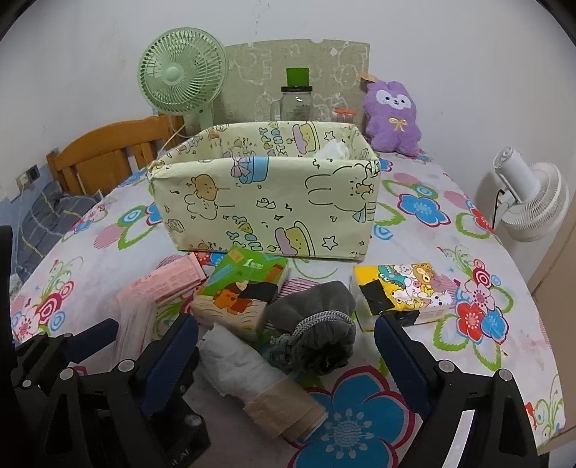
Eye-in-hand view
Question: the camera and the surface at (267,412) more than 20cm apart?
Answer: No.

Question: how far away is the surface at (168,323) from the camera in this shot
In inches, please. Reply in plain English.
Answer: The distance between the lens and the surface at (168,323) is 7in.

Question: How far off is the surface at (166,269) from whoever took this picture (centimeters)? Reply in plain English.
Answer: The camera sees the surface at (166,269) at a depth of 20cm.

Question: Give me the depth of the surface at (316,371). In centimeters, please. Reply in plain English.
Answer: In this image, the depth of the surface at (316,371) is roughly 12cm.

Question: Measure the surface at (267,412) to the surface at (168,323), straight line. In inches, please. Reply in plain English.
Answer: Between the surface at (267,412) and the surface at (168,323), the distance is 4in.

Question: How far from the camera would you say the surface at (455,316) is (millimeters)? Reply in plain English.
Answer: From the lens, the surface at (455,316) is about 158mm away.

